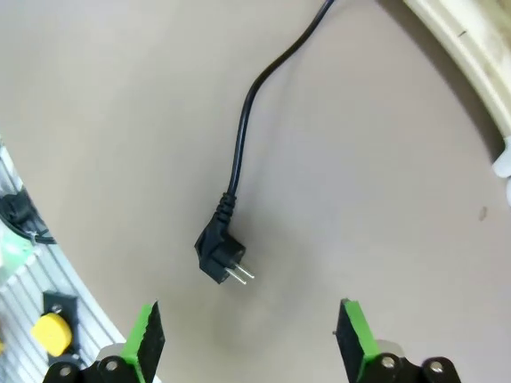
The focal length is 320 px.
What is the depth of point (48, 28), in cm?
26.8
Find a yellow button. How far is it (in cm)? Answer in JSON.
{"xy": [52, 331], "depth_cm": 39.9}
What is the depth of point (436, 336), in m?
0.269
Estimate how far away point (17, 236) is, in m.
0.408
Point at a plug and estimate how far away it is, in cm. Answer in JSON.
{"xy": [220, 253], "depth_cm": 24.3}
